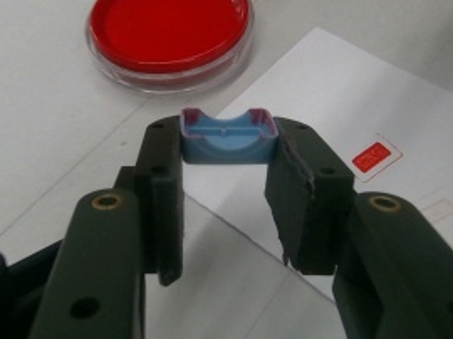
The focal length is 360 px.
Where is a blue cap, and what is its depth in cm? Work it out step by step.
Position in the image: (229, 136)
Edge pixels: (182, 135), (277, 135)
Apparent span = 277 - 182 = 95 px
Actual span: about 2.3 cm
Distance = focal length * actual span / apparent span = 360 * 2.3 / 95 = 8.7 cm
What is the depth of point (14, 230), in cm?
13.3
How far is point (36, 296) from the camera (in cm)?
6.3
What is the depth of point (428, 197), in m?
0.13
